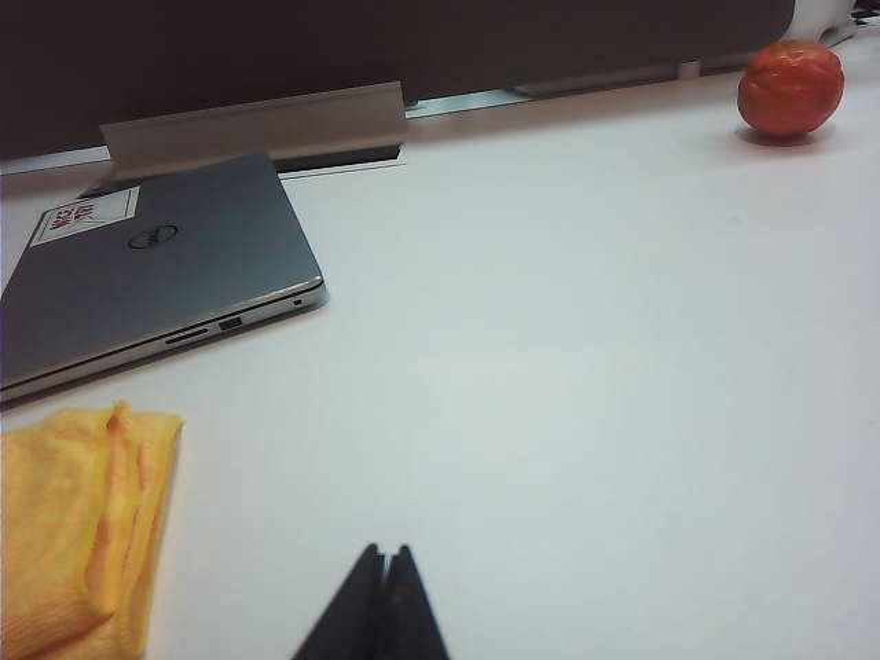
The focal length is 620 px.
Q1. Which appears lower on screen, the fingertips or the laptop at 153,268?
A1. In the shot, the fingertips appear lower than the laptop at 153,268.

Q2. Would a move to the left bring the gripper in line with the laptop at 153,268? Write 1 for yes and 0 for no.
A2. 1

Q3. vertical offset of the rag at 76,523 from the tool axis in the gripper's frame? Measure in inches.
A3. The gripper should go 5.1 inches down.

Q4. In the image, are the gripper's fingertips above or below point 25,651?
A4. In the image, the gripper's fingertips are above point 25,651.

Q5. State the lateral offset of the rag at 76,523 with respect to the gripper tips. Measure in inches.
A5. Best guess: 6.0 inches to the left.

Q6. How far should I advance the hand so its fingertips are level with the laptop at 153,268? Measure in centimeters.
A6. It's 35.8 centimeters.

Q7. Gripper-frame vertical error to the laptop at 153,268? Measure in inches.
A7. Move 5.0 inches down.

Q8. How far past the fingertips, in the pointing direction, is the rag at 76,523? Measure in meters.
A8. The rag at 76,523: 0.119 meters.

